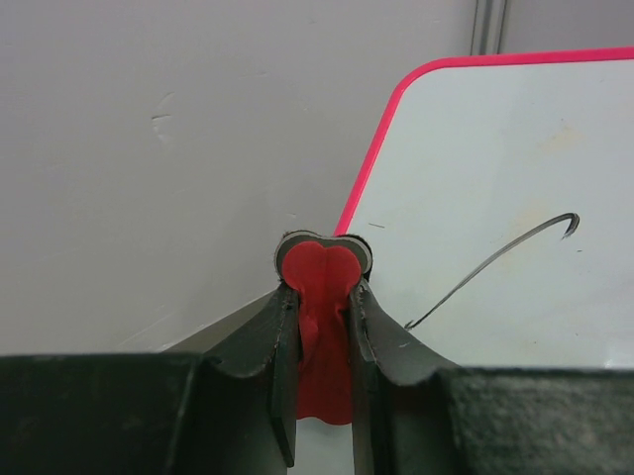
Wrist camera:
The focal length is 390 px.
What's the distance from my viewpoint to the thin dark curved stroke at (x=536, y=231)?
(a) 261 mm
(b) 460 mm
(c) 148 mm
(d) 811 mm
c
In terms of distance to the camera, which is greater: the small red eraser at (x=322, y=272) or the surface at (x=202, y=43)?
(a) the surface at (x=202, y=43)
(b) the small red eraser at (x=322, y=272)
a
Range to the surface at (x=208, y=296)?
(a) 605 mm
(b) 1140 mm
(c) 321 mm
c
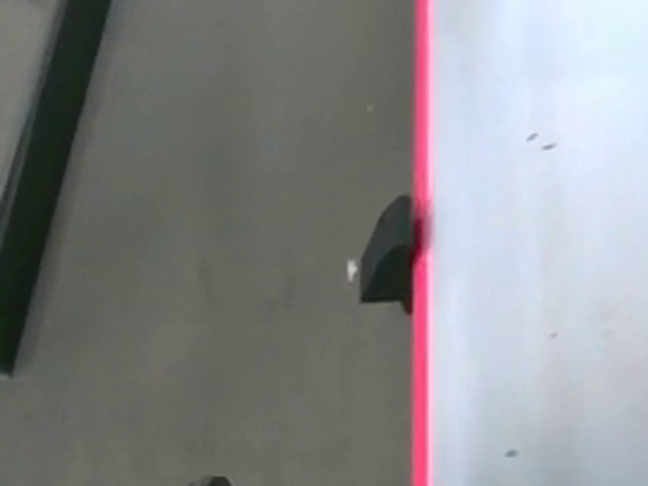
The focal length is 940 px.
What's the distance from my viewpoint to the surface at (x=472, y=375)?
(a) 170 mm
(b) 332 mm
a
In terms of distance to the camera, which is greater: the surface at (x=229, y=468) or the surface at (x=456, y=365)?
(a) the surface at (x=456, y=365)
(b) the surface at (x=229, y=468)
b
Range to the surface at (x=120, y=39)?
(a) 275 mm
(b) 394 mm
b
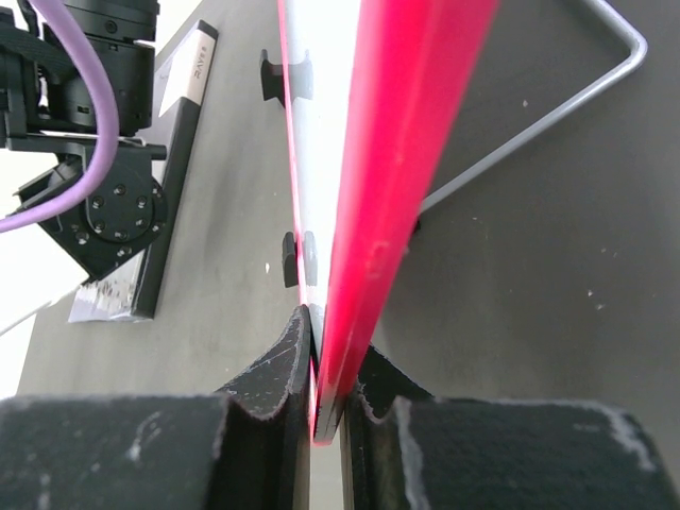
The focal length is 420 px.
What's the distance from my viewpoint to the surface at (x=129, y=310)?
(a) 348 mm
(b) 230 mm
a
In terms of distance to the camera, which is greater: the surface at (x=588, y=295) or the surface at (x=142, y=349)?
(a) the surface at (x=142, y=349)
(b) the surface at (x=588, y=295)
a
Range to the surface at (x=594, y=202)?
(a) 72 mm
(b) 142 mm
b
